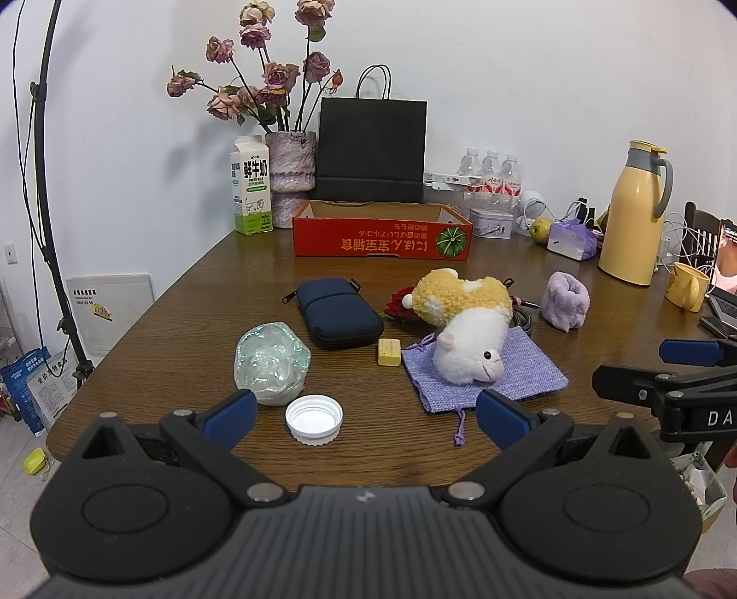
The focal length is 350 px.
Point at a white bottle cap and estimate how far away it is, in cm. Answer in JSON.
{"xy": [313, 419], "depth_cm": 23.5}
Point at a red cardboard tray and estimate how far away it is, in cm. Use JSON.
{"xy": [383, 240], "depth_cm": 60.6}
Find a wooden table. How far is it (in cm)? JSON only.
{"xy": [193, 295], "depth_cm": 45.1}
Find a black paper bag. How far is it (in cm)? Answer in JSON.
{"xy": [371, 150], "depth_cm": 75.4}
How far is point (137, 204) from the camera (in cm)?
85.1
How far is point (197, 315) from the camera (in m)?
0.398
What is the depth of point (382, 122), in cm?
72.6
